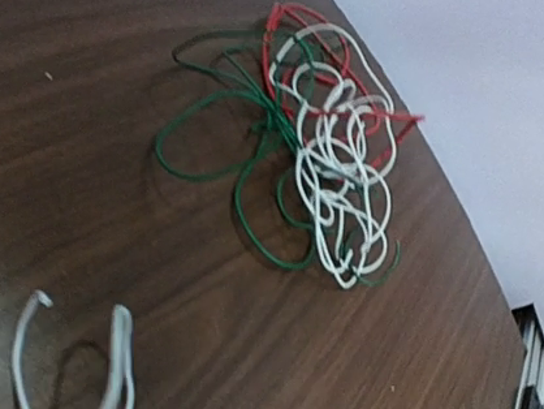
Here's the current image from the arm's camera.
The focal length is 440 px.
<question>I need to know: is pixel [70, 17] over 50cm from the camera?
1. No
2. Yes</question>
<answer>1</answer>
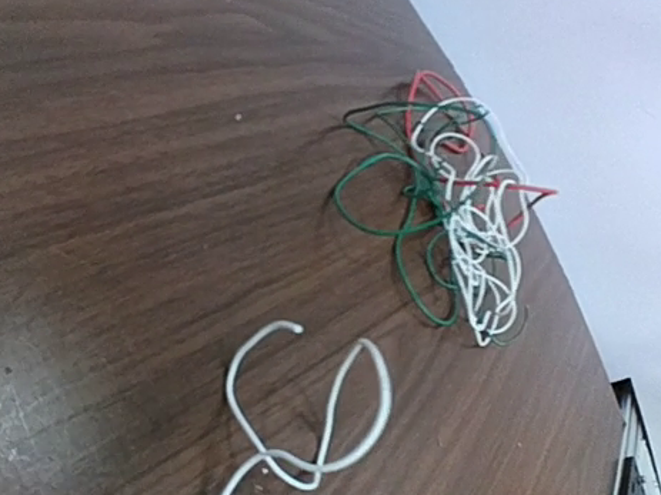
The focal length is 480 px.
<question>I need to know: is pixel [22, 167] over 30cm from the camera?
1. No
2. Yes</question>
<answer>1</answer>
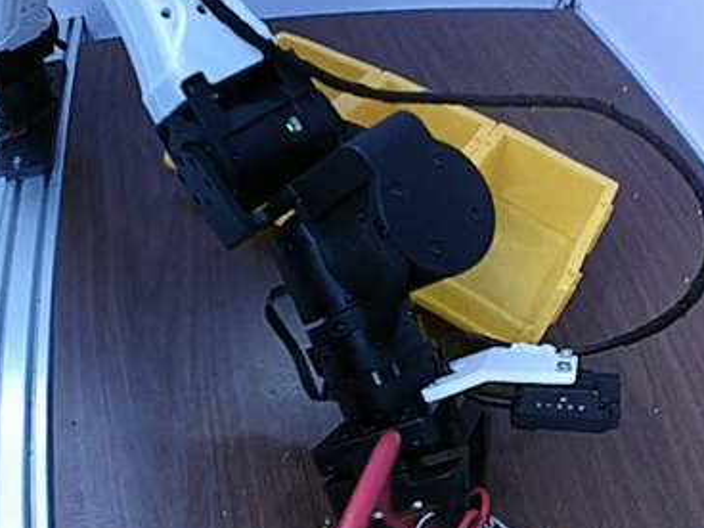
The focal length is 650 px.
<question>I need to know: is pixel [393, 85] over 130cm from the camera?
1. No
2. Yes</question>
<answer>1</answer>
